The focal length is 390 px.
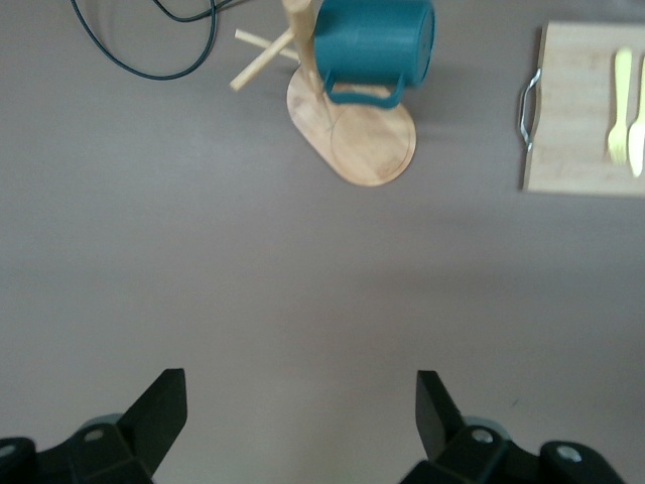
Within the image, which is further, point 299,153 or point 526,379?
point 526,379

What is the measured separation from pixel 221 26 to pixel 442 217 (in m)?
0.446

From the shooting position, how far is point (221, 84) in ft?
1.950

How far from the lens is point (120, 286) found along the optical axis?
0.647 meters

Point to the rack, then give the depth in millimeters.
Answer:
(368, 141), 594 millimeters

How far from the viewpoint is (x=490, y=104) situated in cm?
59.0

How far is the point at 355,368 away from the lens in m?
0.660

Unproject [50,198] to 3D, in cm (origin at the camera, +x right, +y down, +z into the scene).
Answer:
(-44.4, -7.8, 62.6)

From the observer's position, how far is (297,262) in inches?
24.97

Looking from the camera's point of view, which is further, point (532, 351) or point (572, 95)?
point (532, 351)

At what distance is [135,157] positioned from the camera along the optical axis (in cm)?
61.4

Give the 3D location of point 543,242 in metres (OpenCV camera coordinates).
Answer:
(0.349, -0.006, 0.621)

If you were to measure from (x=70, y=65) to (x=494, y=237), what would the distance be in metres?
0.713

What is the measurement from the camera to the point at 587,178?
0.589 meters

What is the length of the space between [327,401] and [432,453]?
57.9 cm

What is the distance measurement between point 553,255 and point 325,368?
0.417 m

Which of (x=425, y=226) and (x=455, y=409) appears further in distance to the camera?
(x=425, y=226)

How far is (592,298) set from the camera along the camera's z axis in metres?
0.634
